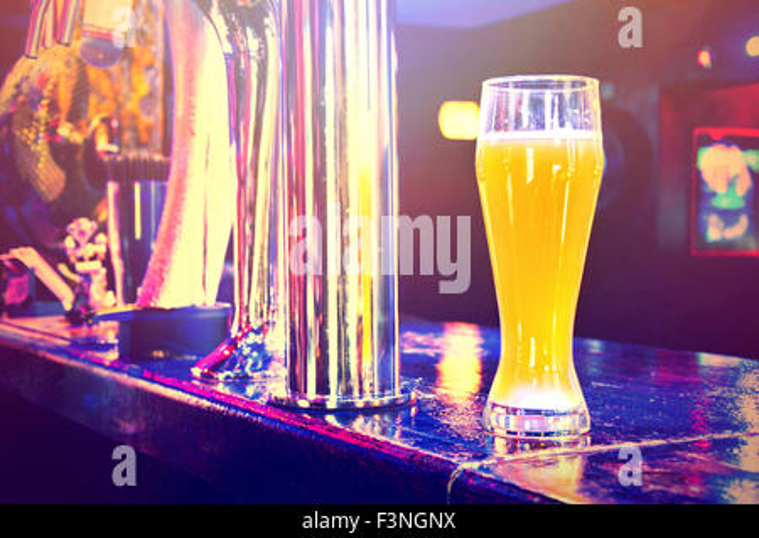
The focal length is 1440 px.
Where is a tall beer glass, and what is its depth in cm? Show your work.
Pixel: (538, 242)
Endpoints: (535, 434), (542, 76)
Apparent span = sqrt((542 - 535)**2 + (434 - 76)**2) = 358 px
True span ~ 23.1 cm
Depth = focal length * true span / apparent span = 1440 * 23.1 / 358 = 92.9 cm
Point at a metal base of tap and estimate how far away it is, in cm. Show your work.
Pixel: (343, 402)
Endpoints: (269, 402), (415, 400)
Apparent span = sqrt((415 - 269)**2 + (402 - 400)**2) = 146 px
True span ~ 10.4 cm
Depth = focal length * true span / apparent span = 1440 * 10.4 / 146 = 102.6 cm
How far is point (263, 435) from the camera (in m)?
0.995
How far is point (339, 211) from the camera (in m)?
1.024
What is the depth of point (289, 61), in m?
1.048
